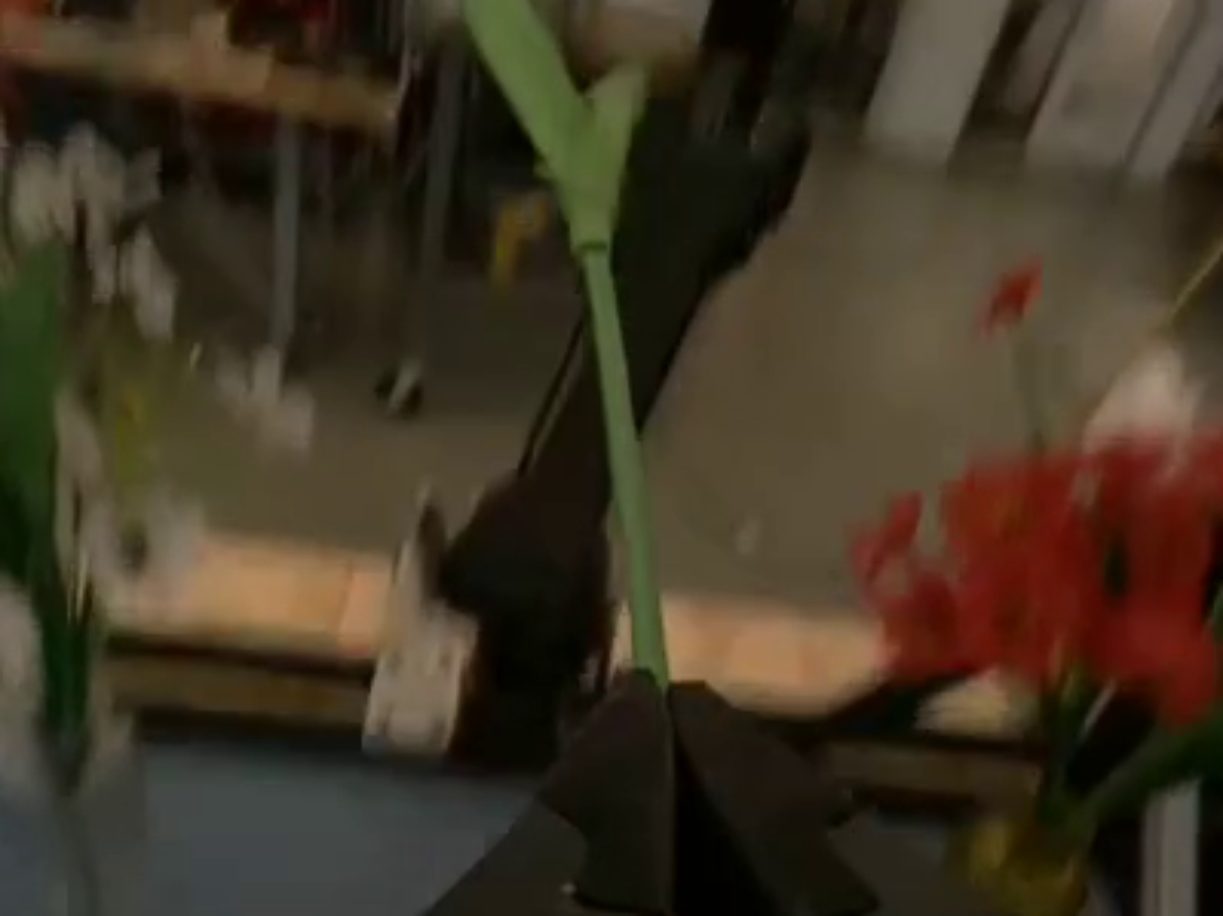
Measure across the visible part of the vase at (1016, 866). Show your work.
Physical span: about 6.1 cm
Edge pixels: (963, 835), (1084, 907)
Apparent span = sqrt((1084 - 963)^2 + (907 - 835)^2) = 141 px
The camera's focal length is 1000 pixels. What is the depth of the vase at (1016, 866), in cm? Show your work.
Depth = focal length * physical span / apparent span = 1000 * 6.1 / 141 = 43.3 cm
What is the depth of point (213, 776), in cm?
53.4
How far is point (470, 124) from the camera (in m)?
2.367
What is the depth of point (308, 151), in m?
2.554
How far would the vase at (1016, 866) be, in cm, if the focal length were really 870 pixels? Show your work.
Depth = focal length * physical span / apparent span = 870 * 6.1 / 141 = 37.6 cm
